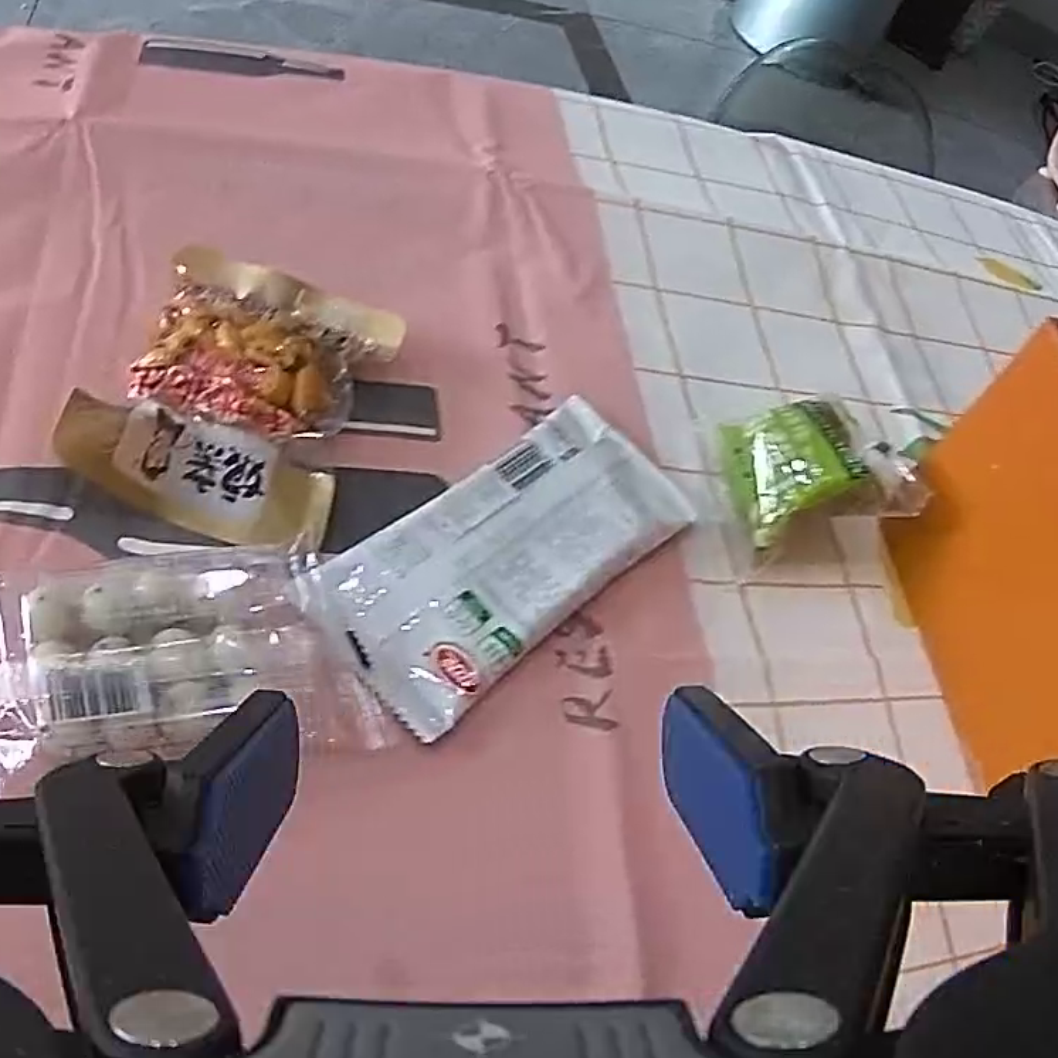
How wide must the gripper open to fit around the white packet @ (463, 585)?
A: 40.9 cm B: 21.1 cm C: 10.9 cm D: 5.6 cm
D
Now find how far the green snack @ (802, 455) is from the pink cloth @ (511, 860).
A: 17.3 cm B: 8.8 cm
A
